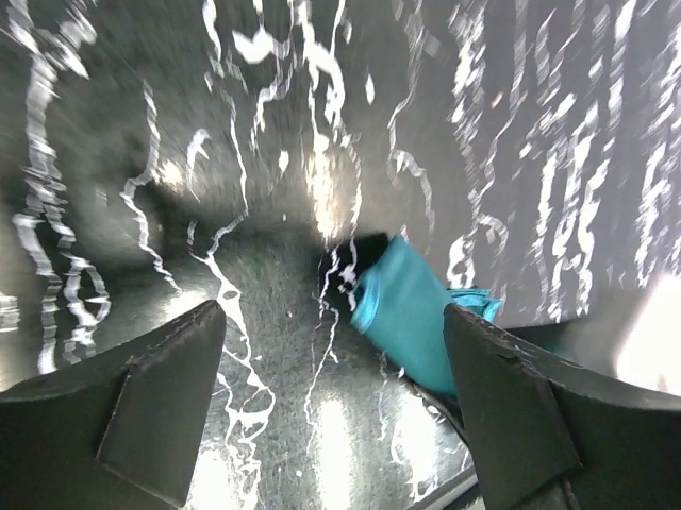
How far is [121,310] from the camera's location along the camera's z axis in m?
0.165

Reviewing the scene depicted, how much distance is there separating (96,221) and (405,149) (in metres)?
0.155

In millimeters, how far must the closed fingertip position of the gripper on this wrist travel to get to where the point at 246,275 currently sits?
61

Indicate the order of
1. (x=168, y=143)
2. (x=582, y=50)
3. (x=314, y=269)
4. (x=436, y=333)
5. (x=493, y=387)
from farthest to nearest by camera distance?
(x=582, y=50) > (x=436, y=333) > (x=314, y=269) > (x=168, y=143) > (x=493, y=387)

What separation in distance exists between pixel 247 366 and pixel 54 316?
85mm

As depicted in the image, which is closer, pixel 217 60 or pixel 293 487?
pixel 217 60

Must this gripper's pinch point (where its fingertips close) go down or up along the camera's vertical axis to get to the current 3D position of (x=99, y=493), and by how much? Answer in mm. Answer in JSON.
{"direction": "down", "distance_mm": 22}

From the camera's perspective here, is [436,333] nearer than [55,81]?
No

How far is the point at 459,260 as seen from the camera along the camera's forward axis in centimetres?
27.7

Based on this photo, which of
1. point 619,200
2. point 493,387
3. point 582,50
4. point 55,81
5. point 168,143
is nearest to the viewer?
point 493,387

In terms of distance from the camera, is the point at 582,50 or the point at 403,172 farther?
the point at 582,50

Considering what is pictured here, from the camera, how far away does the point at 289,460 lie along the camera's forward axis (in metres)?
0.232

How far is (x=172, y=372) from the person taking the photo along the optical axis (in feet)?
0.327

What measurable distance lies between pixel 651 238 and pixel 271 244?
0.465 metres

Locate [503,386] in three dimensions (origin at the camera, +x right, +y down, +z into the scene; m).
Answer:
(0.039, 0.031, 0.100)

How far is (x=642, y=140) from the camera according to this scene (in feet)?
1.293

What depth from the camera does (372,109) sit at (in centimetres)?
21.1

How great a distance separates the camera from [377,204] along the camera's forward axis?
22.7 centimetres

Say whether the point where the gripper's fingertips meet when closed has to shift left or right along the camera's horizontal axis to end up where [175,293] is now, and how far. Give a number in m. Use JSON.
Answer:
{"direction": "left", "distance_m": 0.069}

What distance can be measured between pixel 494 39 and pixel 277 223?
17.8 centimetres

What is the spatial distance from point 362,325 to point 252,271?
61mm

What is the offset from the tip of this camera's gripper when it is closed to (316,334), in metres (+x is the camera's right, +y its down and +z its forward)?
(-0.012, 0.021, 0.074)

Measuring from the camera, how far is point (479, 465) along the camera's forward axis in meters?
0.115

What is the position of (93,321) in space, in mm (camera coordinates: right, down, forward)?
(-97, 24, 160)

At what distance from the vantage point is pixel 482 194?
27.6 centimetres

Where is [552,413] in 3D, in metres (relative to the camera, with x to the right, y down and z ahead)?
(0.040, 0.029, 0.078)

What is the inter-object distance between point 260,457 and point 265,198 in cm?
13.8
